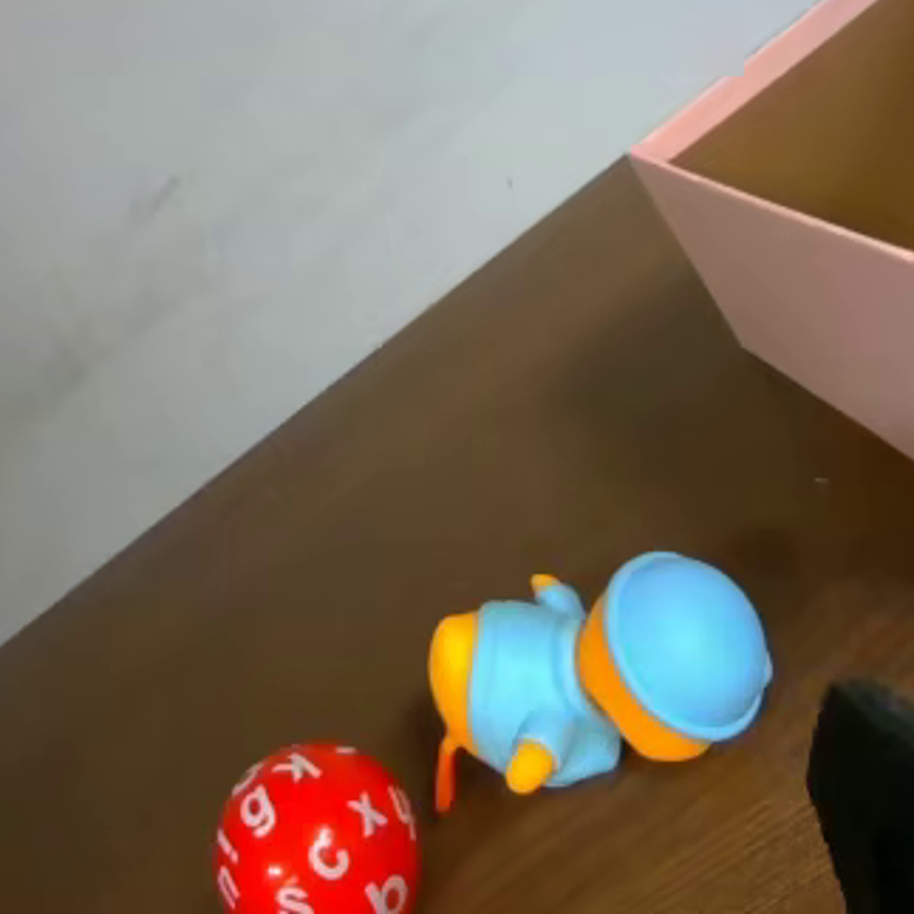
### The blue-orange duck toy is the target. Which way does the red ball have to move in the image to reach it, right or left?
Right.

### is the red ball down or up from the blue-orange duck toy in the photo? one word answer
Down.

